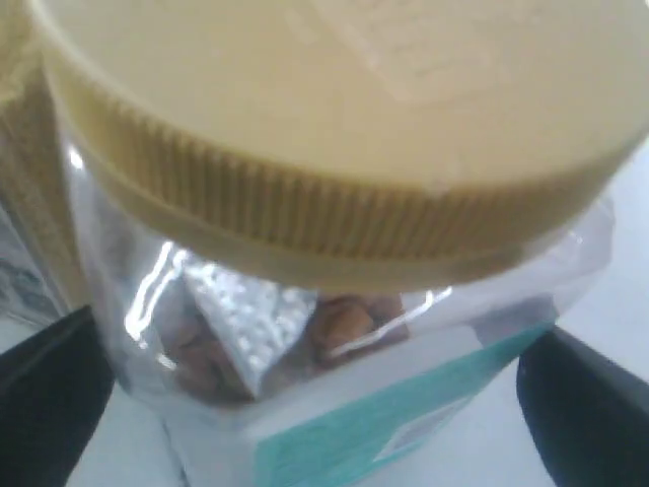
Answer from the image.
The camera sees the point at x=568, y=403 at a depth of 0.10 m.
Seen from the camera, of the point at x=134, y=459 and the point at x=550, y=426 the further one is the point at x=134, y=459.
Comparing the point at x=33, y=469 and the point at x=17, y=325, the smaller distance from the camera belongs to the point at x=33, y=469.
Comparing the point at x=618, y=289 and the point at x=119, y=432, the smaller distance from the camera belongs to the point at x=119, y=432.
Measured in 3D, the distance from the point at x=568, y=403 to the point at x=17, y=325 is 0.20 m.
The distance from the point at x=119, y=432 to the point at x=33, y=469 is 0.10 m.
